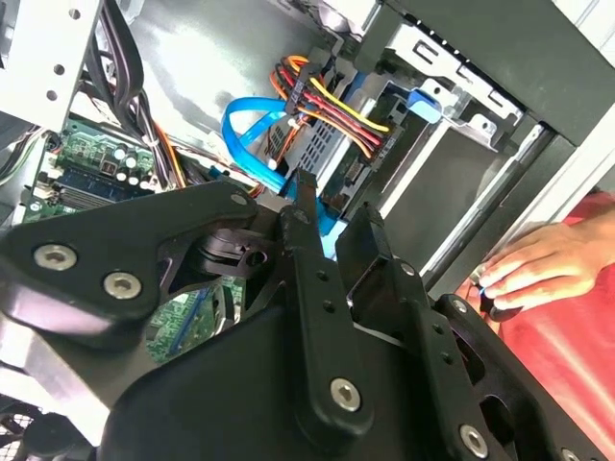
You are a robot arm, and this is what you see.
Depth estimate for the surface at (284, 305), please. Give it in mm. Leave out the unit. 88
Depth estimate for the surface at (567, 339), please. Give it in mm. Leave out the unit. 606
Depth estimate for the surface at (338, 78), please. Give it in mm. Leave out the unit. 234
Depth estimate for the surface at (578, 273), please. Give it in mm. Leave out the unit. 415
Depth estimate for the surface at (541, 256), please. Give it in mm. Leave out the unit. 434
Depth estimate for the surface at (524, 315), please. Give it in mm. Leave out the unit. 649
